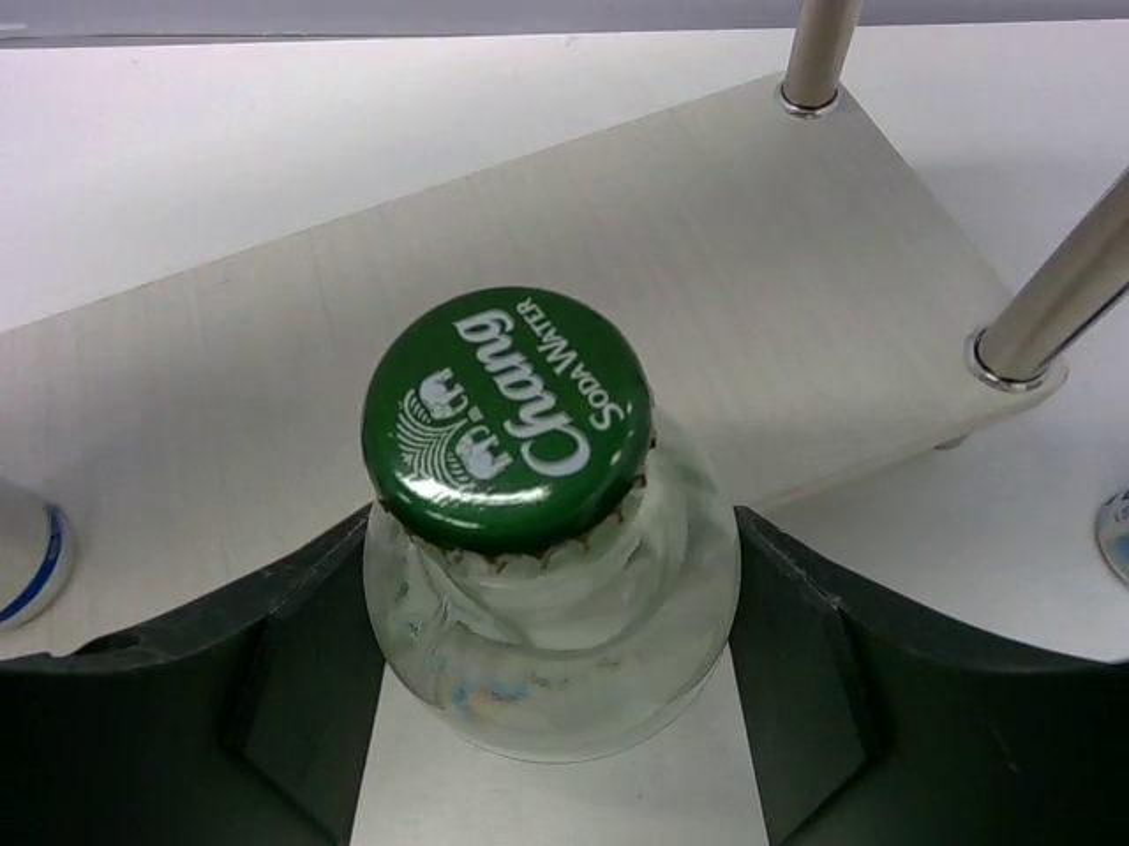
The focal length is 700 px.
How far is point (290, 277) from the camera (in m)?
0.311
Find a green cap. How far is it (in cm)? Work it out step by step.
Location: (507, 422)
Opposite edges: (364, 421), (651, 421)
Size in pixels = 651 - 364 = 287 px
Real size ~ 3.6 cm
Distance from the camera = focal length * real size / size in pixels = 700 * 3.6 / 287 = 8.8 cm
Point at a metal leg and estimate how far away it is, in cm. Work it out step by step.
Location: (808, 89)
Opposite edges: (792, 48), (843, 62)
Size in pixels = sqrt((843 - 792)**2 + (62 - 48)**2) = 53 px
Real size ~ 2.3 cm
Distance from the camera = focal length * real size / size in pixels = 700 * 2.3 / 53 = 30.4 cm
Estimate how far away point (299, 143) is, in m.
0.432
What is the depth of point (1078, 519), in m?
0.294
